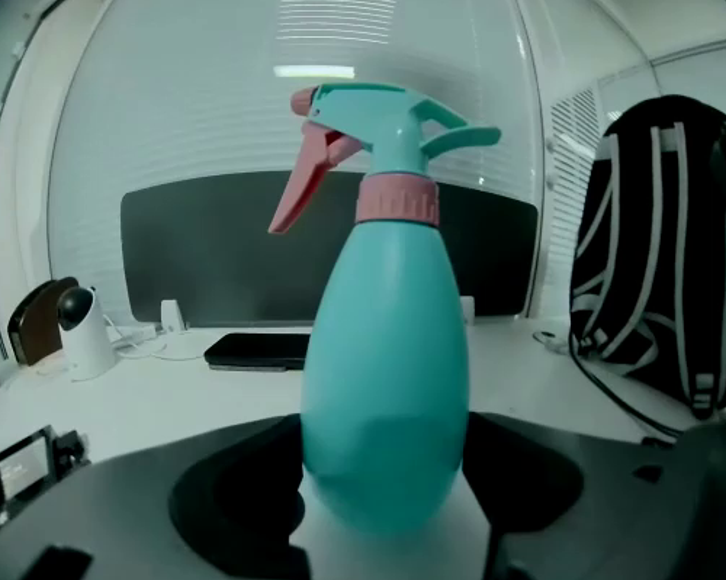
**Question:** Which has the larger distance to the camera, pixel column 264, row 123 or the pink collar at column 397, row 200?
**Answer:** pixel column 264, row 123

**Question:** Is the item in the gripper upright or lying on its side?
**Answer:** It is upright.

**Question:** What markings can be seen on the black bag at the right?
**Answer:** It has light grey stripes or straps running along it.

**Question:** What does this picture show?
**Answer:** A teal and pink spray bottle is held between dark gripper fingers above a white desk, with a dark panel, a black phone-like object, a small white camera-like device and a black backpack behind it.

